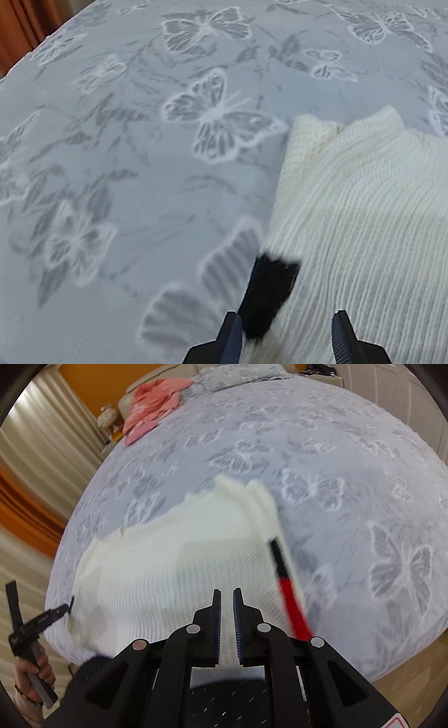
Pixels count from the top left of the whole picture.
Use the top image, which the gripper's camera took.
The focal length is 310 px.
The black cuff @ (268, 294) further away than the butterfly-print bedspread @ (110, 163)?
no
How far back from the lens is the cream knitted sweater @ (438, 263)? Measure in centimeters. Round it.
That's 14 centimeters.
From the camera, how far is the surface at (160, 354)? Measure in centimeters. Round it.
Maybe 17 centimeters.
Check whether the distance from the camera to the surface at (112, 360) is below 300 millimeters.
yes
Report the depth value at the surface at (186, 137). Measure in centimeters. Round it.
Close to 26 centimeters.
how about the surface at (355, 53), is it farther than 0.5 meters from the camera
no
